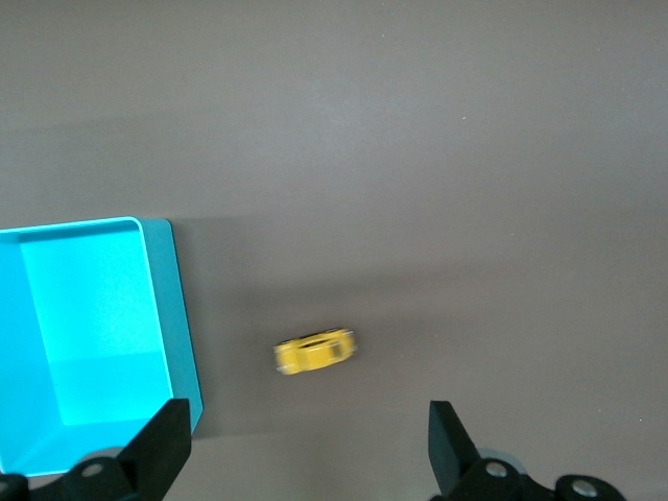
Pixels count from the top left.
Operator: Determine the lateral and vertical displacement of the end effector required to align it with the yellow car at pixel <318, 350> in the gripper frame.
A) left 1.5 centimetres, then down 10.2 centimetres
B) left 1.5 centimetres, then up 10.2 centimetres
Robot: A
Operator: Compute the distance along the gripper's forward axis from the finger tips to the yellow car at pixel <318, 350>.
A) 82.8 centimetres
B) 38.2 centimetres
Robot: B
